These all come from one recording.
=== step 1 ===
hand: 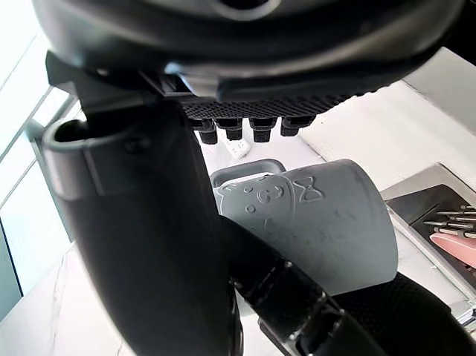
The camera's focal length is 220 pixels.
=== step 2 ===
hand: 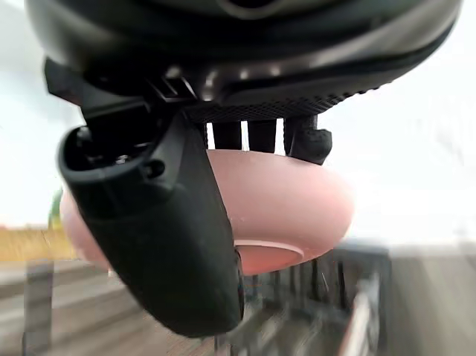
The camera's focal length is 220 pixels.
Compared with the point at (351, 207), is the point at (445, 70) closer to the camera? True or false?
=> False
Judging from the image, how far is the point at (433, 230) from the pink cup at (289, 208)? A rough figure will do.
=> 318mm
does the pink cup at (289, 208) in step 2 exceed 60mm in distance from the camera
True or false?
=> True
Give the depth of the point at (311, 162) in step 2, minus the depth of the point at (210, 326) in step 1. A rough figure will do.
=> 45mm
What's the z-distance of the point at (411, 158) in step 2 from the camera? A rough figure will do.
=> 326mm
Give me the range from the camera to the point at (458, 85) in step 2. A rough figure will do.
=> 305mm
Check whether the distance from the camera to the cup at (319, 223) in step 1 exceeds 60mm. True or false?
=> True
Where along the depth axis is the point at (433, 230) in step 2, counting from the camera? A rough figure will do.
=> 303mm
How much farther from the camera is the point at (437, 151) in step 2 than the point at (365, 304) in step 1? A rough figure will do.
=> 203mm
